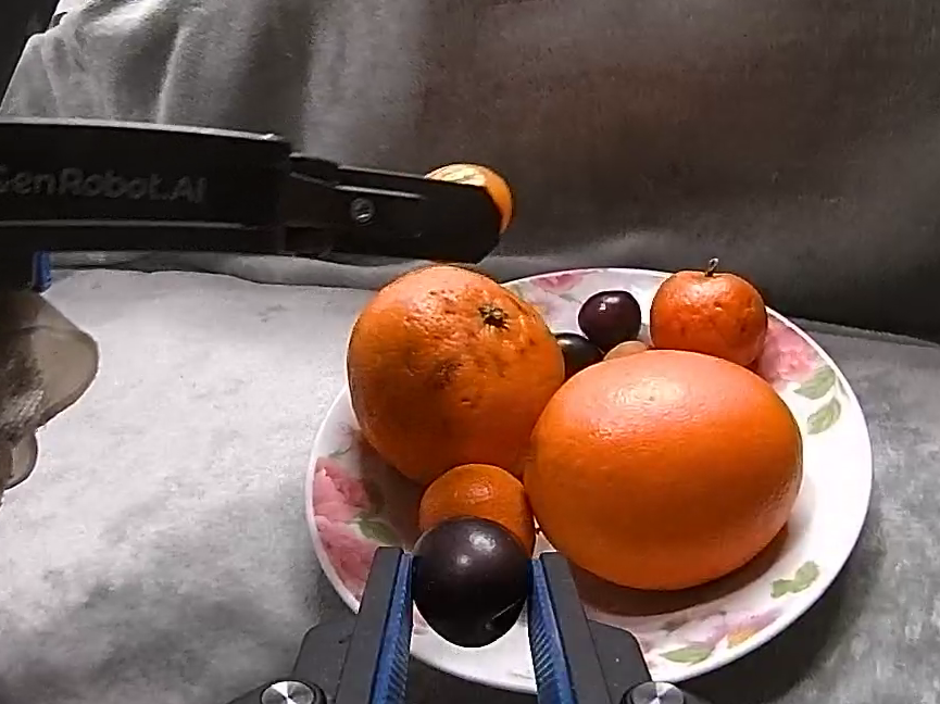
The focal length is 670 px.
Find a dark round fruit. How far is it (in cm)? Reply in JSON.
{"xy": [472, 566], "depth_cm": 11.3}
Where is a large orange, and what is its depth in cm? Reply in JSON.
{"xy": [665, 463], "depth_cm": 15.0}
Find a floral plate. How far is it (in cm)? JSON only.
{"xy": [358, 502], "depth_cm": 20.9}
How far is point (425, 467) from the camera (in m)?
0.200
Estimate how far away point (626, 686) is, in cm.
8.4
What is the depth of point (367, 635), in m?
0.092
